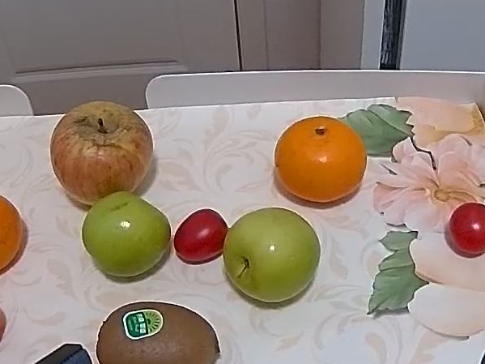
- If I want a cropped picture showing the kiwi without the green apple at pixel (271,248), should I cut from the right or left side?
a) left
b) right
- b)
- If you kept only the pixel columns with index below width / 2, would the kiwi still be visible?
a) yes
b) no
- a)
- Suppose the red-yellow apple at pixel (100,149) is rotated so it points at the green apple at pixel (271,248). Does it then point right or left in the camera's view?
a) right
b) left
- a)
